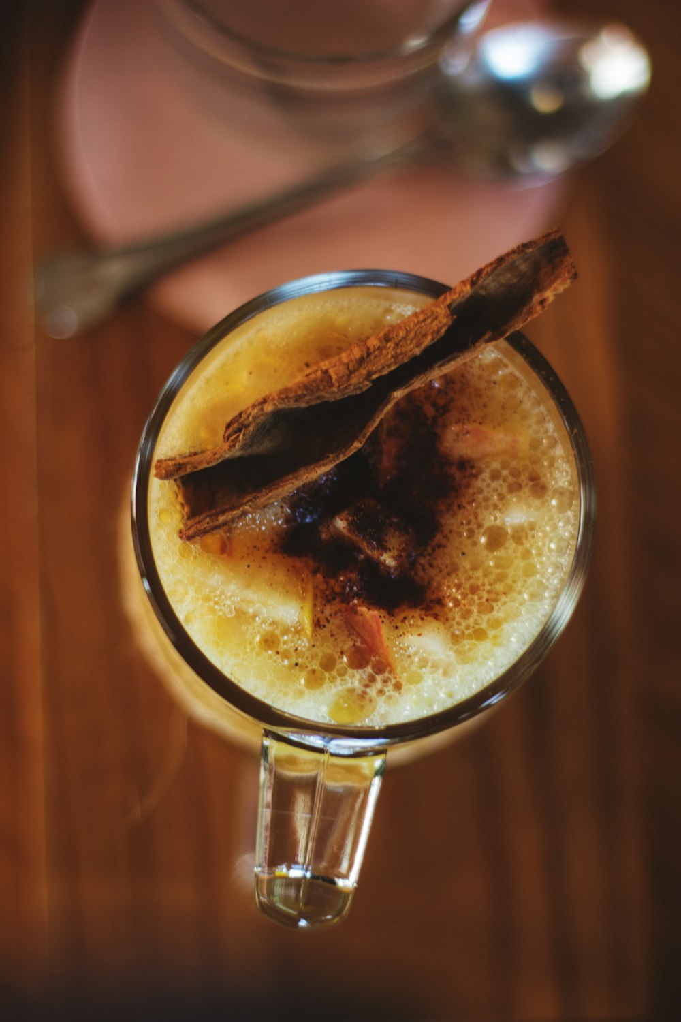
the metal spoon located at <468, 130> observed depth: 301 mm.
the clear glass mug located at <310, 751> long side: 112 mm.
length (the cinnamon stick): 74 mm.
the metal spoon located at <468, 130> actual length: 147 mm.
